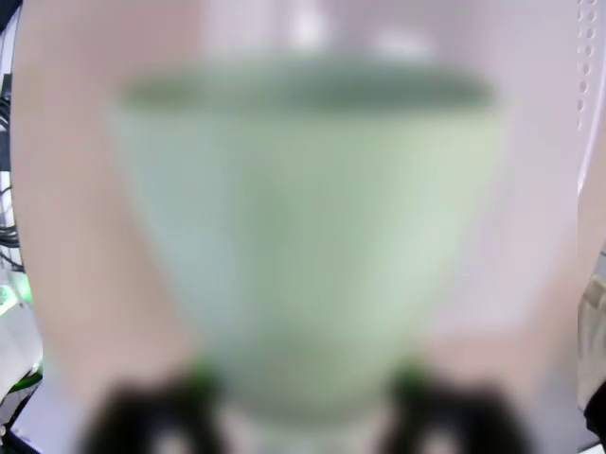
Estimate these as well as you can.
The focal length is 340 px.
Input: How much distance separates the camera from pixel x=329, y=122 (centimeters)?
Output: 17.8
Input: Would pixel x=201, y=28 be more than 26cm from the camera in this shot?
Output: No.
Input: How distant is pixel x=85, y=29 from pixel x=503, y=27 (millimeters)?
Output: 318
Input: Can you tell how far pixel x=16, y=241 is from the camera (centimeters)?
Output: 40.5
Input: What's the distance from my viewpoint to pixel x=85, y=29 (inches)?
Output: 7.5
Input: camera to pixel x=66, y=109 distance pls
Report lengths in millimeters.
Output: 213
